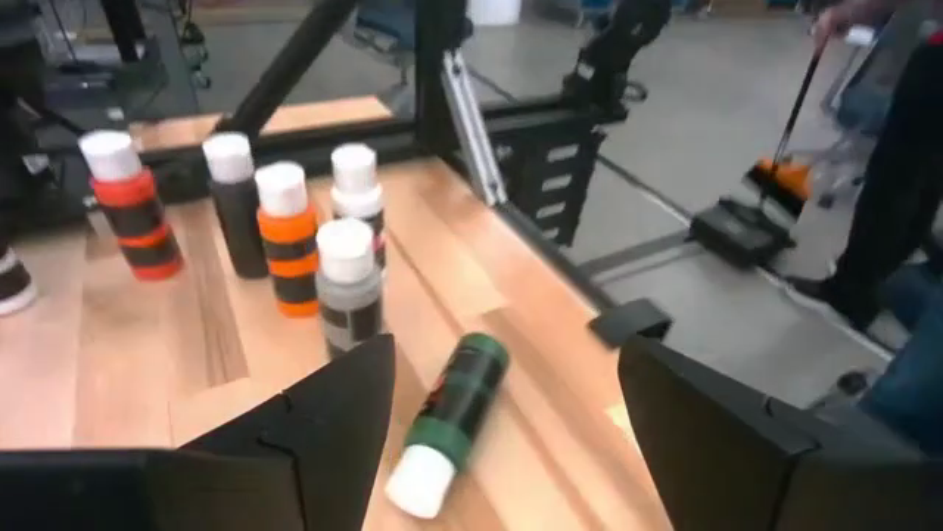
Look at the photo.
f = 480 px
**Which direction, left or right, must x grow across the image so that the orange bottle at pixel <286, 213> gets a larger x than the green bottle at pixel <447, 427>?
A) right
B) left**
B

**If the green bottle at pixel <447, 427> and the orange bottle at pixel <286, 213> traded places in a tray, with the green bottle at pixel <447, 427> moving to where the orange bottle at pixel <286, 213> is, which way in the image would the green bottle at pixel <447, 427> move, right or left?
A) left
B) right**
A

